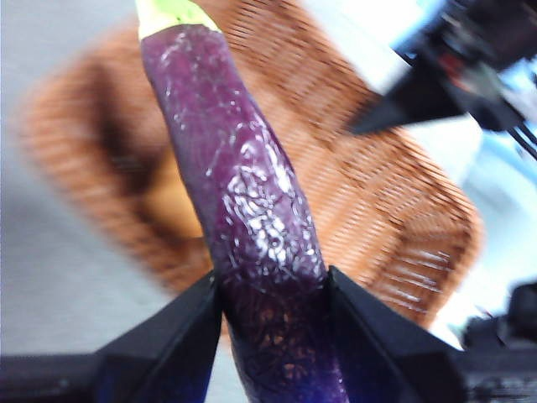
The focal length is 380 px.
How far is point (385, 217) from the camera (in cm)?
38.8
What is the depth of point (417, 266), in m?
0.365
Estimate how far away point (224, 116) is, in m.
0.116
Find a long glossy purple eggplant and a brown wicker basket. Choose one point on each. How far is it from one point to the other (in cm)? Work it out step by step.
Long glossy purple eggplant: at (243, 193), depth ≈ 11.4 cm
Brown wicker basket: at (377, 193), depth ≈ 37.4 cm
Offset across the image ≈ 11.1 cm
Depth offset = 37.4 - 11.4 = 26.0 cm
Distance = √(offset across the image² + depth offset²) = √(11.1² + 26.0²) = 28.3 cm
